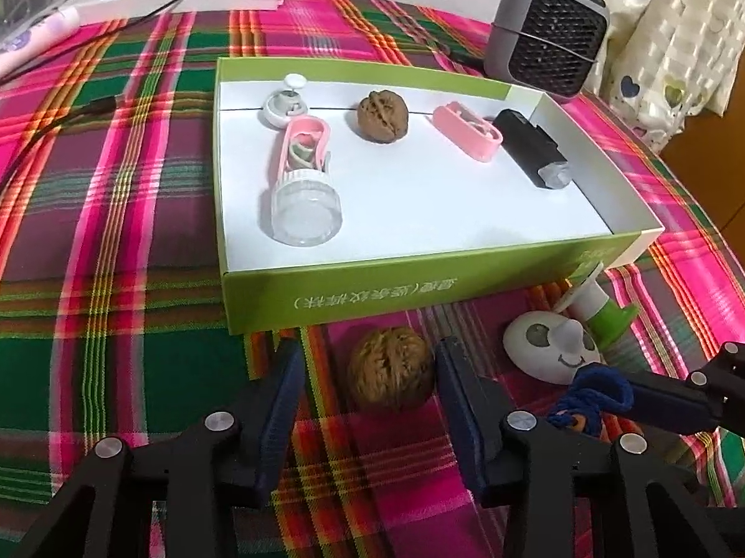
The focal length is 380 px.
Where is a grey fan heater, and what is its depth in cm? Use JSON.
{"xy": [550, 33], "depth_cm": 28.0}
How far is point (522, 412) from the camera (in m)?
0.078
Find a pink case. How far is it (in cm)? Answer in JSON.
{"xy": [469, 132], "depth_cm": 22.5}
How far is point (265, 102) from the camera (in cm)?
19.8
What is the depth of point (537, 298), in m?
0.171
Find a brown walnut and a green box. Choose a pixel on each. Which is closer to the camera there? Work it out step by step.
Brown walnut: pixel (391, 378), depth ≈ 10.7 cm
Green box: pixel (431, 285), depth ≈ 13.5 cm
Compare the depths: 10.7 < 13.5
Closer to the camera: brown walnut
